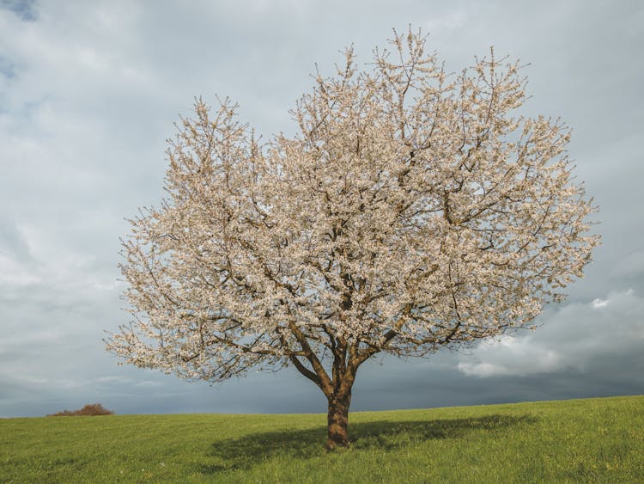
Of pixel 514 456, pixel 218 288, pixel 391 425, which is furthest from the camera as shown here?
pixel 391 425

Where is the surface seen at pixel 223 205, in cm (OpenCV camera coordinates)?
(-410, -154, 1870)

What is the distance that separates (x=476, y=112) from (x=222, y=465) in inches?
738

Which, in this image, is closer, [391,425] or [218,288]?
[218,288]

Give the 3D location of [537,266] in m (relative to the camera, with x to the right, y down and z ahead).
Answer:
(8.98, 1.00, 18.73)

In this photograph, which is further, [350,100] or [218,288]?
[350,100]

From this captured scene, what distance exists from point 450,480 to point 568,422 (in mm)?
9481

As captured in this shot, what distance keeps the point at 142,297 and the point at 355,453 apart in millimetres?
10592

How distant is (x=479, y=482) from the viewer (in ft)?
40.8

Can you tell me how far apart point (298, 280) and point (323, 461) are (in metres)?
6.89

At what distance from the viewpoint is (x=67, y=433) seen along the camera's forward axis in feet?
111

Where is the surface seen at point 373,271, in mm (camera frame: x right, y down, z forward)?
(1919, 1097, 16859)

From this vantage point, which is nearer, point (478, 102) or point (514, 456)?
point (514, 456)

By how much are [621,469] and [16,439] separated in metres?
35.7

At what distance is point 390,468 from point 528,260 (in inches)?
398

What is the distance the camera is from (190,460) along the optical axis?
19875mm

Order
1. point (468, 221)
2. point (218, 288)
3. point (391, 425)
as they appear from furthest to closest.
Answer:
point (391, 425), point (468, 221), point (218, 288)

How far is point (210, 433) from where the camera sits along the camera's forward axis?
29.9 m

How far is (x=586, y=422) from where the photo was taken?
18953mm

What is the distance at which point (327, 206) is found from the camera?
1827cm

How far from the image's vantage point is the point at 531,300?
17812mm

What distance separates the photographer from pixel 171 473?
58.0 ft

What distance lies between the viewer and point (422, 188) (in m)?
19.9
